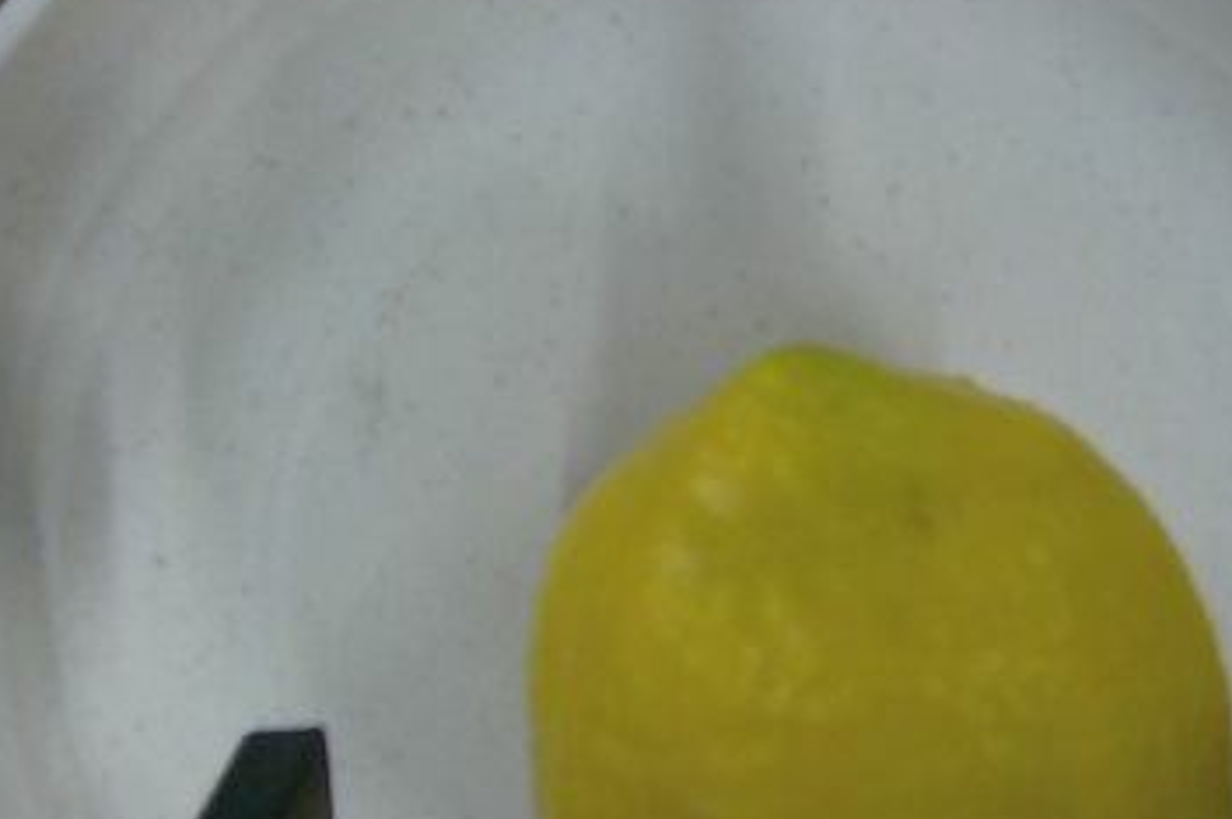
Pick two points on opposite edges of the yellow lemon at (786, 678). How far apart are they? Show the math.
True size ≈ 5.7 cm
Edge pixels: (533, 678), (1223, 678)
Size in pixels = 1223 - 533 = 690 px
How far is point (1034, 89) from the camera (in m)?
0.172
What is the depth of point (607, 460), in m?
0.176
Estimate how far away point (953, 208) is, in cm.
17.4
